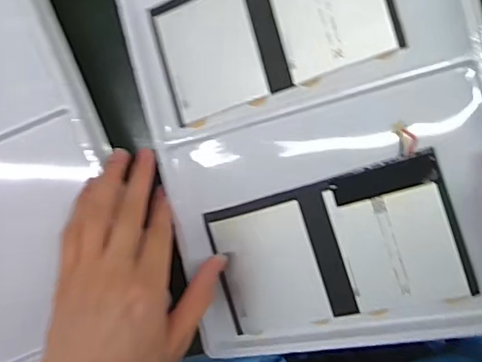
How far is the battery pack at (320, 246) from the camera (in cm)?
35.2
